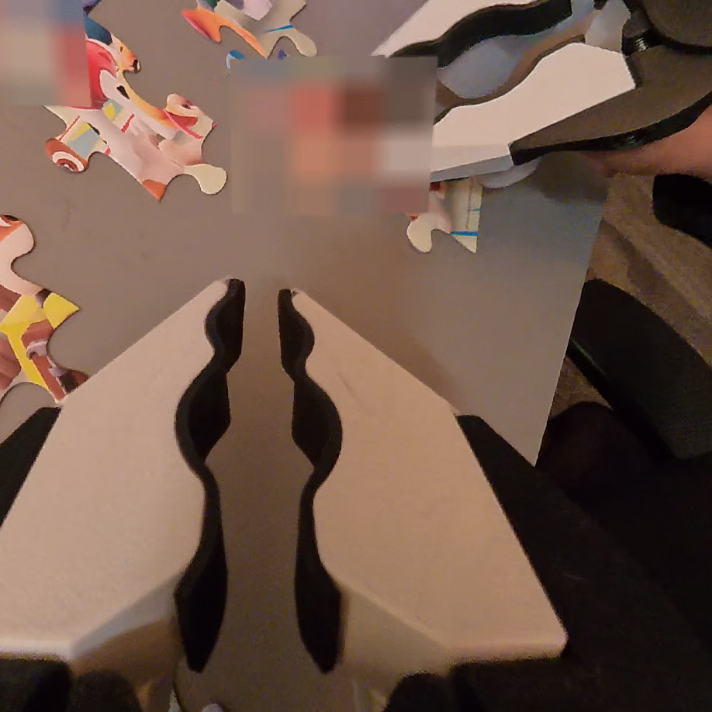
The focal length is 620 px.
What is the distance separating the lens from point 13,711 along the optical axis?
0.054 metres

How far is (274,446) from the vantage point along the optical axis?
20.7 centimetres

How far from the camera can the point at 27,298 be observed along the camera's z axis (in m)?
0.172

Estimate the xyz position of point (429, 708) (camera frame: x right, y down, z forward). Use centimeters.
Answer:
(0.6, 3.3, 6.0)

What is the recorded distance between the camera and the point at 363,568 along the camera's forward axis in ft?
0.239

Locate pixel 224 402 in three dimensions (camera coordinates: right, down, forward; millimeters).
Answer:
(-24, 8, 106)

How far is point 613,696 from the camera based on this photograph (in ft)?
0.210

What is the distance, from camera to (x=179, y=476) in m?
0.082

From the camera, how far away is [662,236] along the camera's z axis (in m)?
1.865

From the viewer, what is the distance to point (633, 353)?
1.479 feet

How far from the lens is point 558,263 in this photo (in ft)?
1.085
